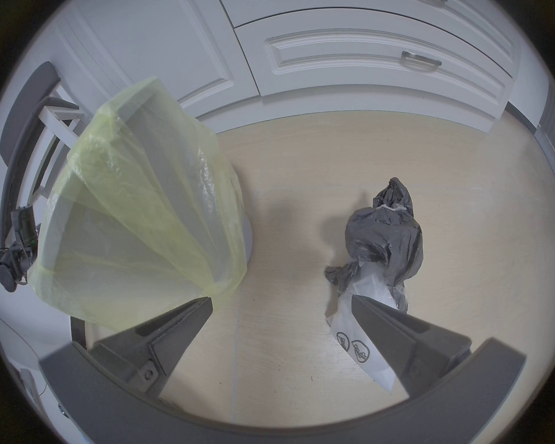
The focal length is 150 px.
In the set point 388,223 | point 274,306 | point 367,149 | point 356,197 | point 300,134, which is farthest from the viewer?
point 300,134

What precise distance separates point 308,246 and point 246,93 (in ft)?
1.31

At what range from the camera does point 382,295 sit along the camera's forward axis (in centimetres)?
12.5

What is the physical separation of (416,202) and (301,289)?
9.79 inches

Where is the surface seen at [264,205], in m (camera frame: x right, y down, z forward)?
(-0.025, -0.031, 0.289)

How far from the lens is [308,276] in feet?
0.71

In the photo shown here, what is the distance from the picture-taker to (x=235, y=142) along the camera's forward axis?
40.0cm

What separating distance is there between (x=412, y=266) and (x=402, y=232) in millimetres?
40

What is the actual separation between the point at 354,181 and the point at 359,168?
3.5 centimetres

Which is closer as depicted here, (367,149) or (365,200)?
(365,200)

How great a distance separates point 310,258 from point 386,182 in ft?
0.65

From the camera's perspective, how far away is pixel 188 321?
6.3 cm

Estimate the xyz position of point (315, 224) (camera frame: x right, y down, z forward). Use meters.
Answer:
(0.062, 0.004, 0.247)

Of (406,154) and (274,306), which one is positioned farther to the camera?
(406,154)

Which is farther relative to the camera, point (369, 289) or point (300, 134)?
point (300, 134)

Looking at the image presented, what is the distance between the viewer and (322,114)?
35.7cm

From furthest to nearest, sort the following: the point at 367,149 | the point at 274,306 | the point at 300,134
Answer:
the point at 300,134 > the point at 367,149 > the point at 274,306

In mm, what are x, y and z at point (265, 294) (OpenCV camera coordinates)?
(-18, 113, 224)

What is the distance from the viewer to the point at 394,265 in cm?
10.7

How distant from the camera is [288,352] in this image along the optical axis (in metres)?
0.17

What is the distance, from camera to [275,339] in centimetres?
19.0

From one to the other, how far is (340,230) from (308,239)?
2.09 inches

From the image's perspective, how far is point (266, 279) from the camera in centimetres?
23.3
